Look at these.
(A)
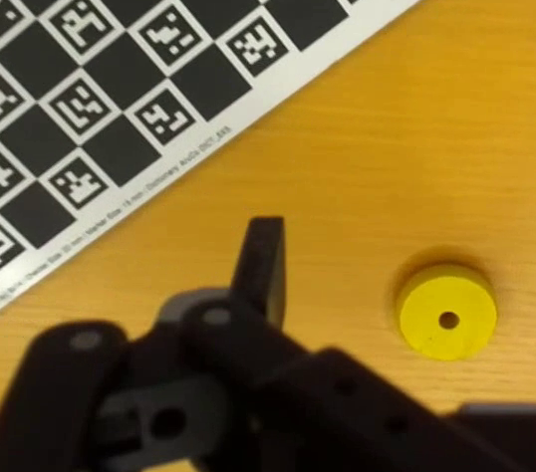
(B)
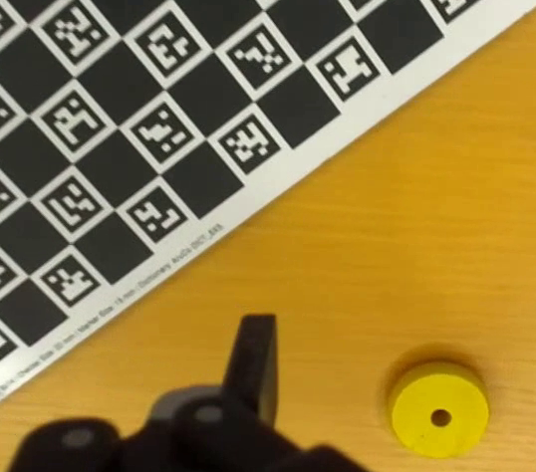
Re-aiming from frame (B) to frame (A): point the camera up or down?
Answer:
Down.
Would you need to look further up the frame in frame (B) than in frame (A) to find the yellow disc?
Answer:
No.
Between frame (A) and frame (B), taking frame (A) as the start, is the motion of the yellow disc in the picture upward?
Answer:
No.
